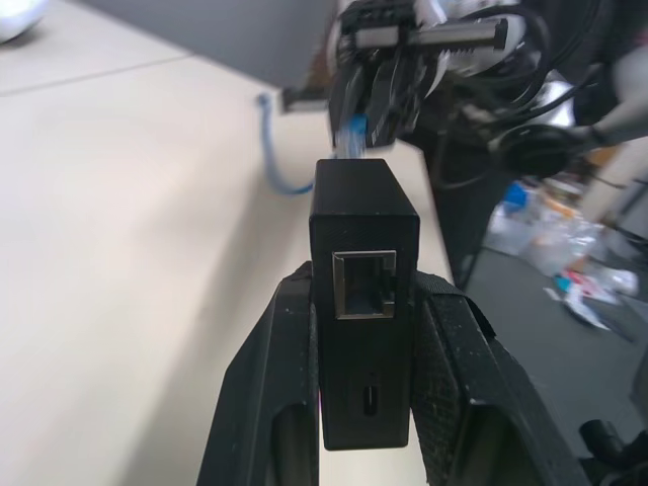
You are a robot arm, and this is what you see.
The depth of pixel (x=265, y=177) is 0.357 m.
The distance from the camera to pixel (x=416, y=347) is 0.078 m.
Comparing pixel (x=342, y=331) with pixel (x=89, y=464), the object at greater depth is pixel (x=89, y=464).
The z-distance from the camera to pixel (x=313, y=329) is 0.071 m.
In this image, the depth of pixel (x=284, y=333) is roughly 0.069 m.
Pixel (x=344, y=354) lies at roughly 0.080 m from the camera.
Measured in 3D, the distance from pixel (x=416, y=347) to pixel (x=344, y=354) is 0.014 m.
